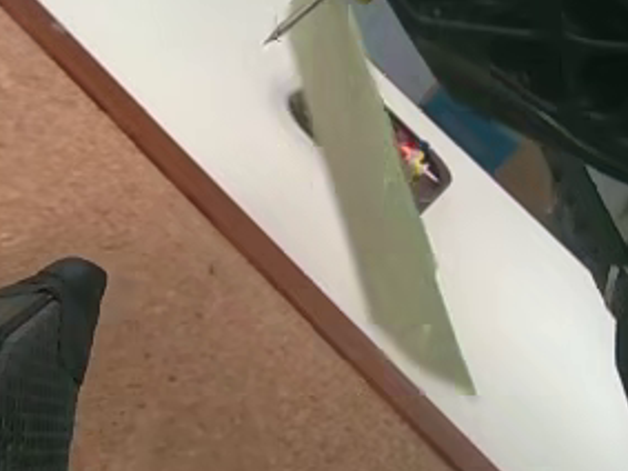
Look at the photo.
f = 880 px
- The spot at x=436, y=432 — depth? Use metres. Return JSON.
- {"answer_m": 0.287}
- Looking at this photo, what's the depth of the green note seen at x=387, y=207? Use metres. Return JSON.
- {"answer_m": 0.105}
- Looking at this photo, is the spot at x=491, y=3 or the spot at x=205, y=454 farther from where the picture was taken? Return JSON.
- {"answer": "spot at x=205, y=454"}
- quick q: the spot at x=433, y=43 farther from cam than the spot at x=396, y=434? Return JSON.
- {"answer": false}
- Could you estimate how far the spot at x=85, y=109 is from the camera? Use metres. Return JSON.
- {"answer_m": 0.291}
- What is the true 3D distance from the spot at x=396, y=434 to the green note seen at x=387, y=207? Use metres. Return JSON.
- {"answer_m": 0.186}
